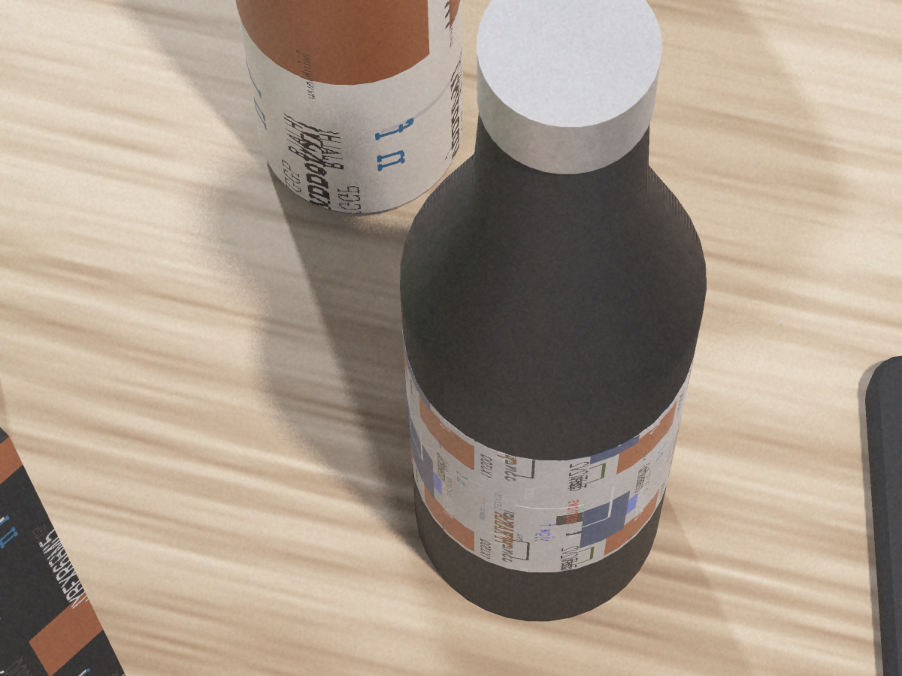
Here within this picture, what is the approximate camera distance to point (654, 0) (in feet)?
2.23

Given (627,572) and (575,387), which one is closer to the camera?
(575,387)

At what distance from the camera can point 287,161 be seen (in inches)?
25.17

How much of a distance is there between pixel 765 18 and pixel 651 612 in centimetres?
16.7

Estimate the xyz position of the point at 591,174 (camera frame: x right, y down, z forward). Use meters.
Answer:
(0.023, -0.027, 0.427)

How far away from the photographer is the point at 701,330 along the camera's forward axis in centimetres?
64.5

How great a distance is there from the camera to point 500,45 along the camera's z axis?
41.4cm

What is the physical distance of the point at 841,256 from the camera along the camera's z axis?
65.2 cm

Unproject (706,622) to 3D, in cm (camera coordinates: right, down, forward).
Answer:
(6.1, 6.8, 61.6)

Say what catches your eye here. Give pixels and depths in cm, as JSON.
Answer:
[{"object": "bottle", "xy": [550, 318], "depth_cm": 46.7}]

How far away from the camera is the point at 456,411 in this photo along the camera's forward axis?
50.3 cm

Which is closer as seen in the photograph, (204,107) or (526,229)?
(526,229)

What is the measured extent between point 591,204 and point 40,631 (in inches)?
5.84

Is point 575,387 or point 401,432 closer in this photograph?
point 575,387

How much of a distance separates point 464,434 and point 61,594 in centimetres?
8.5

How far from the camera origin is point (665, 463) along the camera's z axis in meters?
0.56

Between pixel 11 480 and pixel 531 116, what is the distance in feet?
0.36

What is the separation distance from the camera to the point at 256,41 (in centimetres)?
59.0
